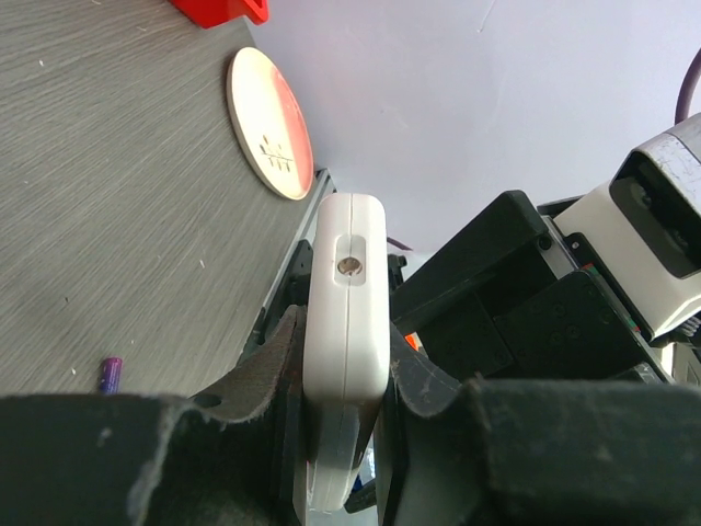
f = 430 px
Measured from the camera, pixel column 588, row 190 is 73.8 centimeters away.
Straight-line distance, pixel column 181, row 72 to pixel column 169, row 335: 27.0 centimeters.
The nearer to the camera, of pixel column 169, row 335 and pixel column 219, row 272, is pixel column 169, row 335.
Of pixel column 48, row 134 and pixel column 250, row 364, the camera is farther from pixel column 48, row 134.
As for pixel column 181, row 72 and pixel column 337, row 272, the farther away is pixel column 181, row 72.
